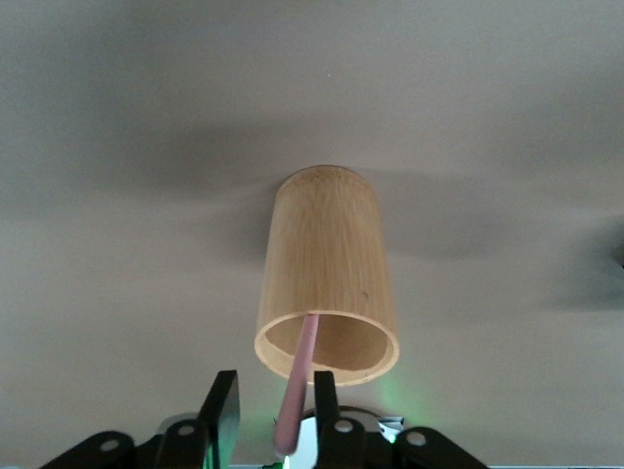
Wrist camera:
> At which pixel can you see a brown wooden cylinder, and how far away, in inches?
column 328, row 271, 9.1 inches
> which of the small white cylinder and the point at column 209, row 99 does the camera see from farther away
There isn't a small white cylinder in this view.
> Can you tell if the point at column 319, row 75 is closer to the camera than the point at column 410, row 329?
yes
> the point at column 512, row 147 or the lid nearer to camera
I can't tell, because I don't see any lid.
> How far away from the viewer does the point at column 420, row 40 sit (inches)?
Somewhere near 9.3 inches.
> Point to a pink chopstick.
column 300, row 384
